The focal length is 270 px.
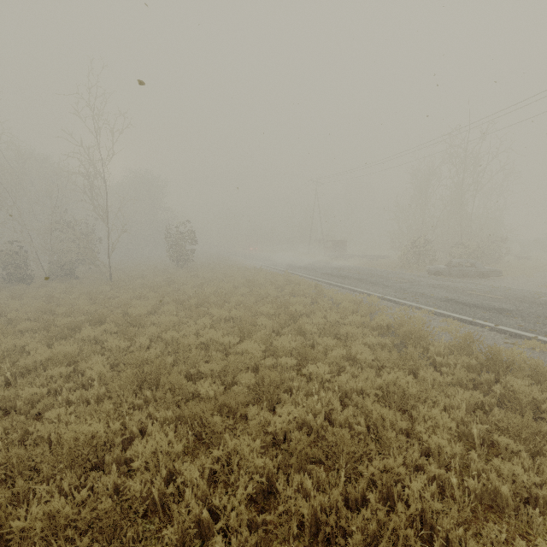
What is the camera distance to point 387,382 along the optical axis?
5633 mm

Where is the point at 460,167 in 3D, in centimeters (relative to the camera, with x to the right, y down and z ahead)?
(1538, -877, 2253)

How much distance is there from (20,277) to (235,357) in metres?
22.1

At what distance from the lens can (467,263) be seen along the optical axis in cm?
2100

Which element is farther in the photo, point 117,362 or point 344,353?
point 117,362

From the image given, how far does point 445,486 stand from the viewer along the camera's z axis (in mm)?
3523

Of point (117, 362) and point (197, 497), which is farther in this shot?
point (117, 362)

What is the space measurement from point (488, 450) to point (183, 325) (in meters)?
8.28

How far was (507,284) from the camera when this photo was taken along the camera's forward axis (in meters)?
16.1

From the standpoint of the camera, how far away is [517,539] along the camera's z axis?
2.75m

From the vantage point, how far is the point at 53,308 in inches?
467

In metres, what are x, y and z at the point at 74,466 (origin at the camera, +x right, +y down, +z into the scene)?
(-2.68, 2.60, 3.69)

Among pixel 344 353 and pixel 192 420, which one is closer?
pixel 192 420

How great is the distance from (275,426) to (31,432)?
3.93 meters

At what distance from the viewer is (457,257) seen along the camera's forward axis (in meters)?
20.8

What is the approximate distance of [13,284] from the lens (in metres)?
19.1

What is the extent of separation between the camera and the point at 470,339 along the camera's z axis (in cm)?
673

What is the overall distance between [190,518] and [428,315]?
9971 millimetres

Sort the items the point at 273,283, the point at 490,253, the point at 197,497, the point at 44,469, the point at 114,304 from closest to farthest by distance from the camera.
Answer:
1. the point at 197,497
2. the point at 44,469
3. the point at 114,304
4. the point at 273,283
5. the point at 490,253

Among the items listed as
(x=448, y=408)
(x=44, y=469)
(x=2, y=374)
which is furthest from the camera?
(x=2, y=374)

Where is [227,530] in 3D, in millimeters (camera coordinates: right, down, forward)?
(-522, 2933, 3123)

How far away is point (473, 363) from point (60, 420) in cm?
811
